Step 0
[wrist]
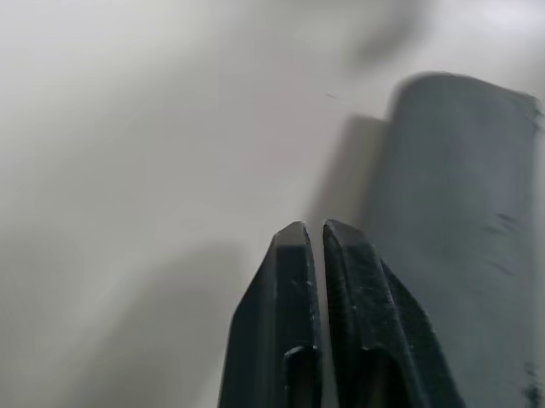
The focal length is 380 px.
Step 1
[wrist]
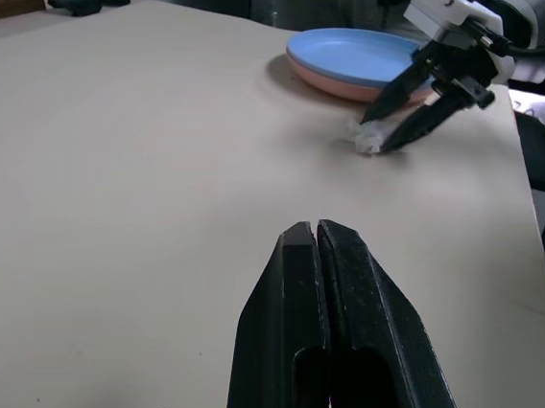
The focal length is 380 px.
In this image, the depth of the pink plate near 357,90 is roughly 38cm.
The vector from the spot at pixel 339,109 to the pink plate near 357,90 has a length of 3cm.
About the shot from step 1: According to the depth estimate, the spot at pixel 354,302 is 6cm from the camera.
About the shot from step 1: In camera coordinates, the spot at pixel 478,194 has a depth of 29cm.
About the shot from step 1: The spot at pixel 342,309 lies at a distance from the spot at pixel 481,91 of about 28cm.
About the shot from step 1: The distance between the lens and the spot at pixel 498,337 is 19cm.
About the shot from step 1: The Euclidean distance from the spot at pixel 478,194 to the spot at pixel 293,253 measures 26cm.
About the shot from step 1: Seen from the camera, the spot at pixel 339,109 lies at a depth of 38cm.
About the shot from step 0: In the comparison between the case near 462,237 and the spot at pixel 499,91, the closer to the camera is the case near 462,237.
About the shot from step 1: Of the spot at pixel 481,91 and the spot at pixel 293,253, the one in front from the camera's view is the spot at pixel 293,253.
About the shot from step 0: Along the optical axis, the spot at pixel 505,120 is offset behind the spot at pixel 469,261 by 3cm.
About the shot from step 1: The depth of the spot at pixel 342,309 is 6cm.
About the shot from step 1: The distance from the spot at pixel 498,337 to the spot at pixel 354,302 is 17cm.
